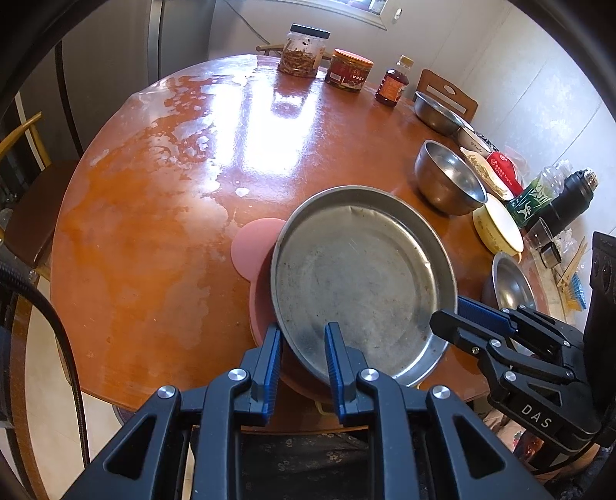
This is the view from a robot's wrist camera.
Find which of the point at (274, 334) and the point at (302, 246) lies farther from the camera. the point at (302, 246)
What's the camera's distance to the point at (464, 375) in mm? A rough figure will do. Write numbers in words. one hundred eighty-four millimetres
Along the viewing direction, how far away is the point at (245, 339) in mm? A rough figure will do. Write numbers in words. one hundred fifty-two millimetres
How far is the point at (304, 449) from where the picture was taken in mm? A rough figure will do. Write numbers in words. two hundred thirty-four millimetres
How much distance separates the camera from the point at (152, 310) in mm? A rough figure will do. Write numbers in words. one hundred forty-one millimetres
